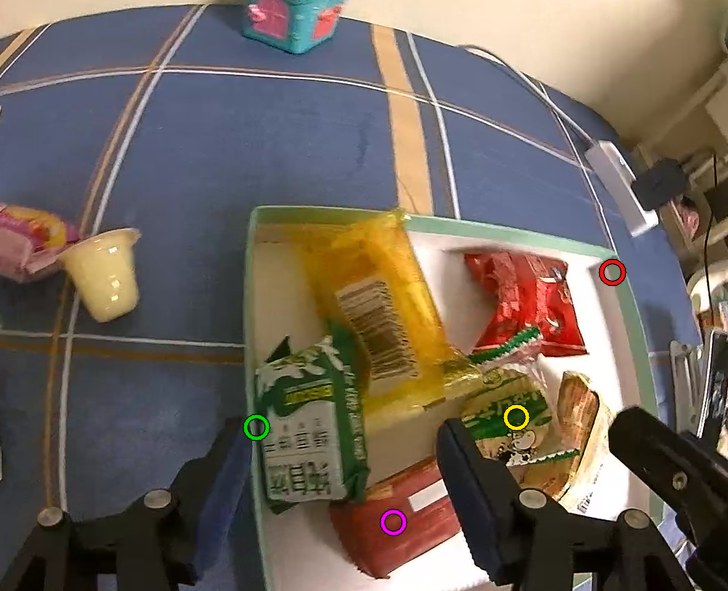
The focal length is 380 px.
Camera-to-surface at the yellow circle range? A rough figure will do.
0.17 m
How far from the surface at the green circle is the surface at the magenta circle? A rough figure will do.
0.07 m
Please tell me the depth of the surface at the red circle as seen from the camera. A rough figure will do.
0.27 m
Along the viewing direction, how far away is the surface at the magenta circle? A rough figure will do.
0.14 m
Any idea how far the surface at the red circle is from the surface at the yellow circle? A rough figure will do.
0.19 m
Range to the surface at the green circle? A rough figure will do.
0.15 m
